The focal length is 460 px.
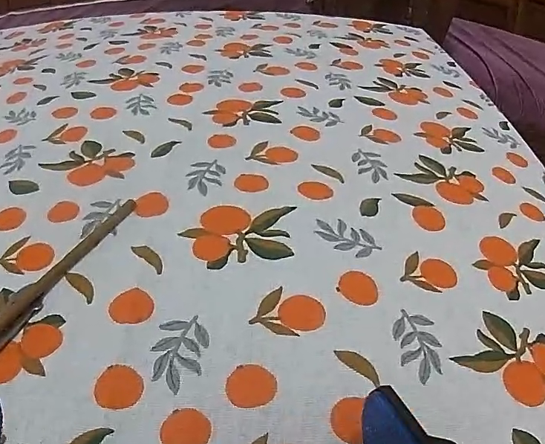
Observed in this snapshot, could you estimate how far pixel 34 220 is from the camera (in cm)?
24.1

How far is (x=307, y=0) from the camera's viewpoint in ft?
3.311

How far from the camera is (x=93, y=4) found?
1.016 m

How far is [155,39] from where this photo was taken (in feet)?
1.575

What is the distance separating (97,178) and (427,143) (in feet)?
0.793

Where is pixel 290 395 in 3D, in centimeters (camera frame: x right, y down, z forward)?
(0.9, 6.9, 17.7)

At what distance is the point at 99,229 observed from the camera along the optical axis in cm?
23.6

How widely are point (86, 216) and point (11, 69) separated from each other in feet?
0.980

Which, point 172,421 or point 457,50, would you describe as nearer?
point 172,421

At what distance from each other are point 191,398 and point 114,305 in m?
0.061

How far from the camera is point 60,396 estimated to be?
0.163 m

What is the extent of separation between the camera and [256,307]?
0.687ft

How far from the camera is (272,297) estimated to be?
0.215 m

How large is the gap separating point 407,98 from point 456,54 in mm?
460

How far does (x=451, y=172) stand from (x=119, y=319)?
0.244 m

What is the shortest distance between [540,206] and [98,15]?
98.9 centimetres

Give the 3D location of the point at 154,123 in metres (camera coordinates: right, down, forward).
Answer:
(-0.086, -0.075, 0.330)

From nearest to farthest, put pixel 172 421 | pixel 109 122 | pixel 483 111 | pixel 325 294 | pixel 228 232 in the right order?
pixel 172 421 → pixel 325 294 → pixel 228 232 → pixel 109 122 → pixel 483 111

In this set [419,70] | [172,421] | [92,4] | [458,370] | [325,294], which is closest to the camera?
[172,421]

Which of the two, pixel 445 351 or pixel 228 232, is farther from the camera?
pixel 228 232

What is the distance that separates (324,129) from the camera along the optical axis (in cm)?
33.8

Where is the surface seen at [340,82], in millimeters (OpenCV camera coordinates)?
(66, -129, 410)

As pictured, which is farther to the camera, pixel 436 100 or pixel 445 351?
pixel 436 100
